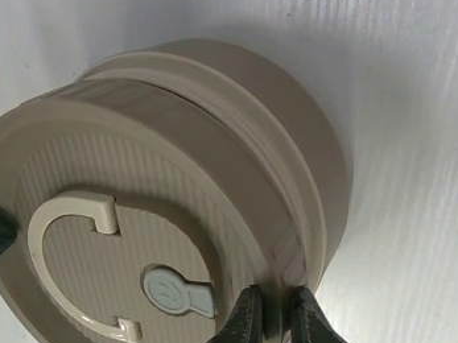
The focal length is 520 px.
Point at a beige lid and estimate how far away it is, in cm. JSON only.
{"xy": [160, 194], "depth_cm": 14.3}
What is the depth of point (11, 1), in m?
0.224
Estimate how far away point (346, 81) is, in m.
0.183
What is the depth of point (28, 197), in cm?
16.9
